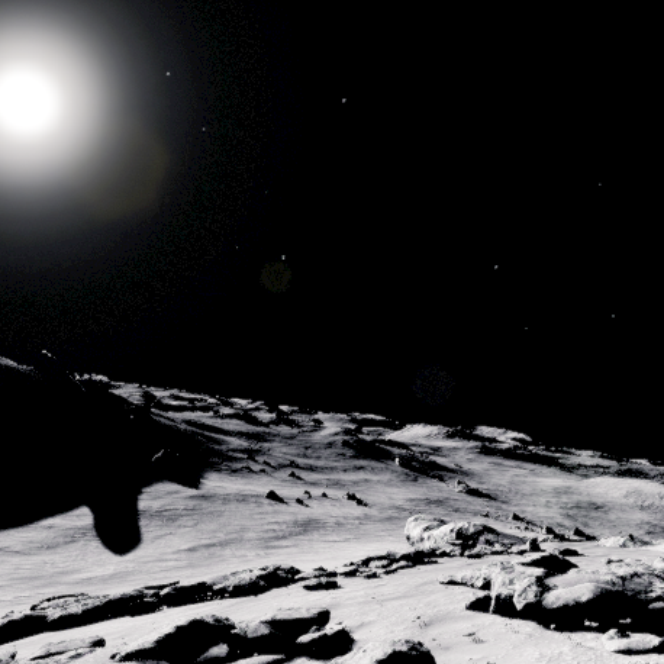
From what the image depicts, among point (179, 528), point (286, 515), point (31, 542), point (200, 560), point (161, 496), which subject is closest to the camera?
point (200, 560)

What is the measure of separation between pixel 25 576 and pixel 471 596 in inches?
1382

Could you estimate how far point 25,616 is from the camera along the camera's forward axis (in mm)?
12142

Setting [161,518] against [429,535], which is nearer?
[429,535]

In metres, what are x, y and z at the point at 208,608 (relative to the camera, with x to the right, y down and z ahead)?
(-2.92, 6.66, 11.15)

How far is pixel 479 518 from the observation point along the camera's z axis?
2991 inches

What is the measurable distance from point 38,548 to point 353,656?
44.0 metres

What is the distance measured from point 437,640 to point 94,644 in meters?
5.34

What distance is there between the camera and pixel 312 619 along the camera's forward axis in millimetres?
6634

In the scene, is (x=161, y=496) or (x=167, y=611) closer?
(x=167, y=611)

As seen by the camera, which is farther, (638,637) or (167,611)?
(167,611)

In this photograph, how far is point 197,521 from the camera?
48.5 meters

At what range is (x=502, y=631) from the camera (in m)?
5.59

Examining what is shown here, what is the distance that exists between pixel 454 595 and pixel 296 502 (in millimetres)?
57374

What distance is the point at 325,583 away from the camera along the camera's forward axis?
1126 centimetres

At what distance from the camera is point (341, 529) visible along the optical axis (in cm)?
4856

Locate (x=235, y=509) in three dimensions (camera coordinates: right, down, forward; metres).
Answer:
(-11.08, 21.13, 54.36)

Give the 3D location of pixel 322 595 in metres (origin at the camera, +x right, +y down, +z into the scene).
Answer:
(-0.19, 6.02, 10.50)

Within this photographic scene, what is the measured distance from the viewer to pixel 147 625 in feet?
33.7

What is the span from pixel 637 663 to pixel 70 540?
157 ft

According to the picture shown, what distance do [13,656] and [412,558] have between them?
11.3 m

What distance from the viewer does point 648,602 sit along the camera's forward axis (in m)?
5.61

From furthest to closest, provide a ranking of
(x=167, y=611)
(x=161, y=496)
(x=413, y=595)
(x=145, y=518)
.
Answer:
1. (x=161, y=496)
2. (x=145, y=518)
3. (x=167, y=611)
4. (x=413, y=595)
